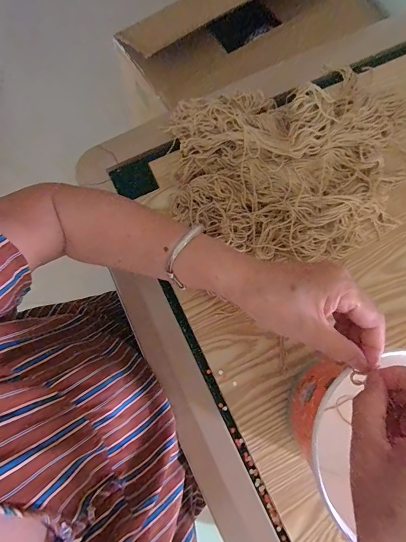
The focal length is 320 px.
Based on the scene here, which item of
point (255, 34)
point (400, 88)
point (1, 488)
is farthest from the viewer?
point (255, 34)

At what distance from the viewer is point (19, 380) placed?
25.4 cm

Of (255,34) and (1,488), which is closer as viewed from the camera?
(1,488)

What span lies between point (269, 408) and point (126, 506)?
18.6 centimetres

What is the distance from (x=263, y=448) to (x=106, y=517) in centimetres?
19.2

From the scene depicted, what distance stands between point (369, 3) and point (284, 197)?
1.01 metres

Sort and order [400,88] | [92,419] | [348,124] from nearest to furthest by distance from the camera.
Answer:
[92,419] < [348,124] < [400,88]

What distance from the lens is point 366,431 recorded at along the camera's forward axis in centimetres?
22.0

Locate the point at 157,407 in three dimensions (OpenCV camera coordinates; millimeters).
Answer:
(-54, 159, 378)

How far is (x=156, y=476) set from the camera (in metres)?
0.32

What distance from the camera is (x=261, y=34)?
85.7cm

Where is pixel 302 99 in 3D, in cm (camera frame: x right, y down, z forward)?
(12.3, -21.2, 38.8)

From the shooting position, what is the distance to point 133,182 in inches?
17.67

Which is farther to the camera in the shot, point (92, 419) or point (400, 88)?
point (400, 88)

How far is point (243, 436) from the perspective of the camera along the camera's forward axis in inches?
15.08

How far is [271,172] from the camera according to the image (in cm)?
39.2

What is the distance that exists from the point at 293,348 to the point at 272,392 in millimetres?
59

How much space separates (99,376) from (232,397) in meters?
0.16

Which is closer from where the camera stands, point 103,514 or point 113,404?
point 103,514

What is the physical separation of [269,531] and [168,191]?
42.9cm

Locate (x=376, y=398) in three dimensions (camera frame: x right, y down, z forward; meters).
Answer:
(0.123, 0.090, 0.229)

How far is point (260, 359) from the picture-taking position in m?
0.40

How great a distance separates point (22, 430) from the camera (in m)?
0.23
